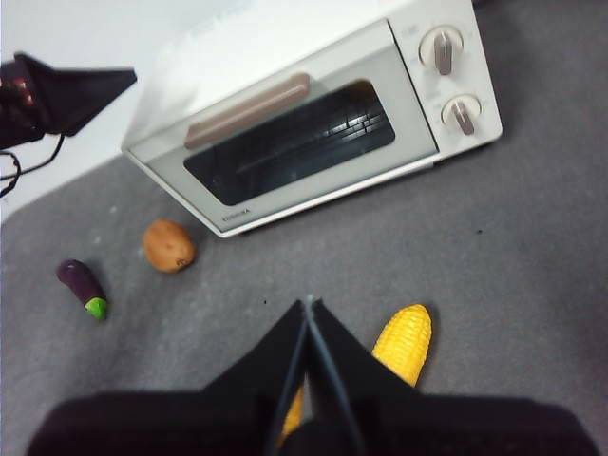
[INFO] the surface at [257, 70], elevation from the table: 20.2 centimeters
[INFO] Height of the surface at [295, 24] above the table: 20.2 centimeters
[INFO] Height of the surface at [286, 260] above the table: 0.0 centimeters
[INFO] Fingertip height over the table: 26.1 centimeters
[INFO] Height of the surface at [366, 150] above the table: 7.2 centimeters
